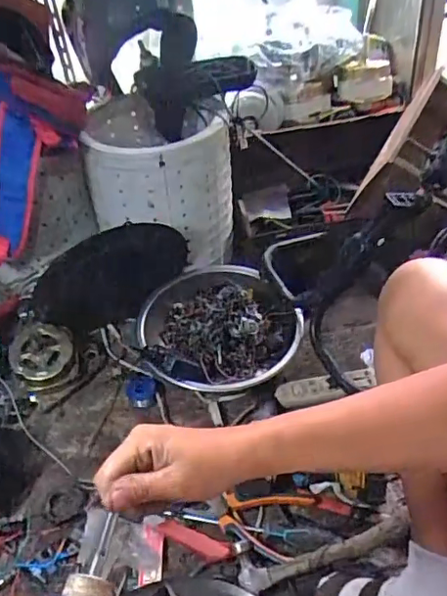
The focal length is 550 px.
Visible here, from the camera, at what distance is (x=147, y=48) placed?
113.6cm

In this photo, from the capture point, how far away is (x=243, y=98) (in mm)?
1164

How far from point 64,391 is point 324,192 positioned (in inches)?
26.78

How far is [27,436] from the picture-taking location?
3.012 ft

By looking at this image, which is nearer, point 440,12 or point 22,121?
point 22,121

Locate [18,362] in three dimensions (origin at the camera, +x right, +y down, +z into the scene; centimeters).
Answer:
(-36.3, 11.5, 96.1)

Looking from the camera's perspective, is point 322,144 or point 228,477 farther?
point 322,144

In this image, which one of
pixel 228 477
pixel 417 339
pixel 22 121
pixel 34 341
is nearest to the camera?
pixel 228 477

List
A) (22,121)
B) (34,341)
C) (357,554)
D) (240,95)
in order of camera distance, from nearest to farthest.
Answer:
1. (357,554)
2. (22,121)
3. (34,341)
4. (240,95)

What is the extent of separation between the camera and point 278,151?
1.153 metres

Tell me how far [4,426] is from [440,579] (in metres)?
0.698

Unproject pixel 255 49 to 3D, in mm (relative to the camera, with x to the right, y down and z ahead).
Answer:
(68, -520, 1188)

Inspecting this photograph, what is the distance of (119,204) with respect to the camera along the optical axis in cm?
101.2

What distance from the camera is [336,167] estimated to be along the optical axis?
119.8 centimetres

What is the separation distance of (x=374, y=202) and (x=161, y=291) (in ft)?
1.479

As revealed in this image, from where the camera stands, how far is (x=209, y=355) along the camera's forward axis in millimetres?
955

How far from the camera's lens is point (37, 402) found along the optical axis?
0.957 meters

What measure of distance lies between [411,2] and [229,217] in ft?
2.428

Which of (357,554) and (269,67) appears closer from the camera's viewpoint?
(357,554)

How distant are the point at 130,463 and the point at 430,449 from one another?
223 millimetres

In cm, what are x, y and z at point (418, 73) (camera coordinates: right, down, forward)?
(42.2, -48.4, 122.5)

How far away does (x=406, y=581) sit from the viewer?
1.907 ft

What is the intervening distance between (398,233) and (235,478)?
0.624 meters
